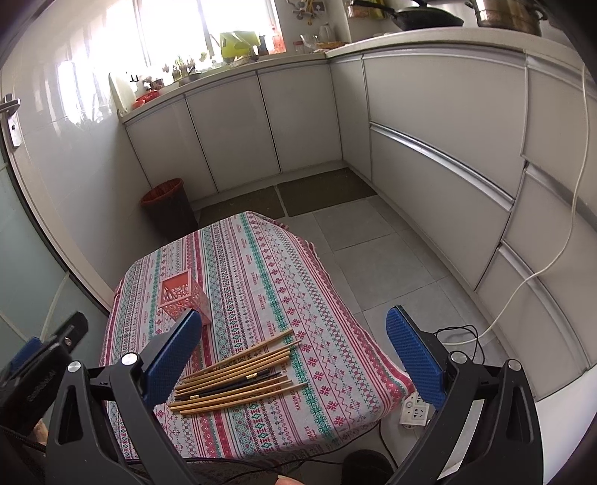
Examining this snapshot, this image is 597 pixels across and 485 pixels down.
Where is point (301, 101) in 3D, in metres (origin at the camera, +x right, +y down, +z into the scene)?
(0.039, -0.799, 1.084)

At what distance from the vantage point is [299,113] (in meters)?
1.13

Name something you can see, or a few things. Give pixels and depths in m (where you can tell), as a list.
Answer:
- pink holder (183, 294)
- white power strip (414, 410): 0.400 m
- chopsticks (239, 376): 0.345 m

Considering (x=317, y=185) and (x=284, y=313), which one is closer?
(x=284, y=313)

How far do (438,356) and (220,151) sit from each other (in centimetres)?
133.5

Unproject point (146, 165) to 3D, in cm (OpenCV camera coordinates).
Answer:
(-87.1, -47.9, 109.1)

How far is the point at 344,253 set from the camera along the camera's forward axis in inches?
34.93

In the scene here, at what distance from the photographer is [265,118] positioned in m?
1.11

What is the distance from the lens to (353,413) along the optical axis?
270 millimetres

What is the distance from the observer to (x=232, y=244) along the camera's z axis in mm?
627

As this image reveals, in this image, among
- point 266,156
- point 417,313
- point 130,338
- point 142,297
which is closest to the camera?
point 130,338

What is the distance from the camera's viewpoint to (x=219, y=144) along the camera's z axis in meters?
1.14

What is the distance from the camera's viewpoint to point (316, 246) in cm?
94.8

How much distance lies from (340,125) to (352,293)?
986 mm

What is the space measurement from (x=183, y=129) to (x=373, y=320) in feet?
4.17

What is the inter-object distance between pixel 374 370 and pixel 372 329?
33.4 centimetres

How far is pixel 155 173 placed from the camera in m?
1.14

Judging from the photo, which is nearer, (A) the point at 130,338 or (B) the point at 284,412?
(B) the point at 284,412
